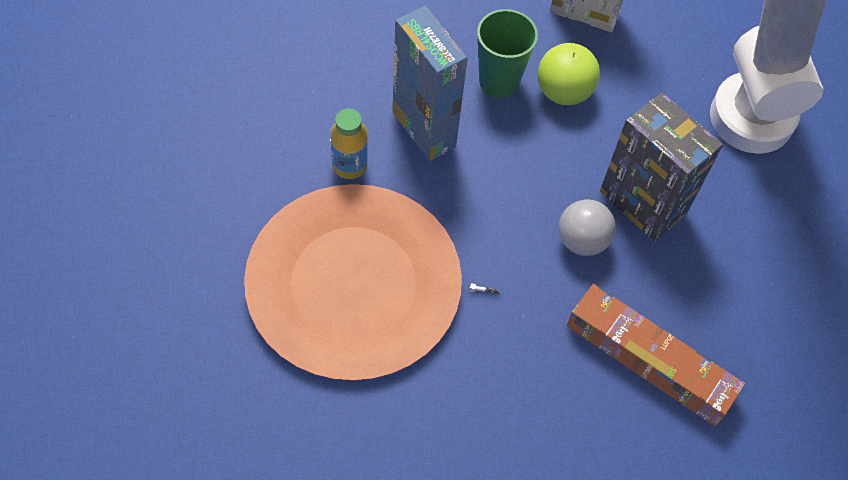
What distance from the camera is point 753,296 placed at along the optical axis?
1.29 metres

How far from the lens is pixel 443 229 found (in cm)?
129.9

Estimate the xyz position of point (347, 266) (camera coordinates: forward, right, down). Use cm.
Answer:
(128.2, -9.0, 3.1)

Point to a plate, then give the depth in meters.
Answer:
(353,282), 1.273 meters

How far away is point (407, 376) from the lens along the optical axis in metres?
1.23

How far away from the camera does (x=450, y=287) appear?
1265 mm

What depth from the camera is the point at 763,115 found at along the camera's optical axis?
131.9 cm

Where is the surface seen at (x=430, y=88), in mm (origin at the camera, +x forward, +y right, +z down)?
(1237, 7, -172)

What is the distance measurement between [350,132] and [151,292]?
0.969 feet

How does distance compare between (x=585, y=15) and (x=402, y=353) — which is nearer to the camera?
(x=402, y=353)

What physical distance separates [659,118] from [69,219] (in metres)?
0.70

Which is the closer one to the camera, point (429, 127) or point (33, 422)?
point (33, 422)

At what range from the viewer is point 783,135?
1.36 m

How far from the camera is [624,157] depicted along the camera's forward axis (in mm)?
1259

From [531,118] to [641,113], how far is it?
210mm

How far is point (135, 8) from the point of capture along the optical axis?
1.45 meters

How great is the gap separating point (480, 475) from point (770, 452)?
0.32m
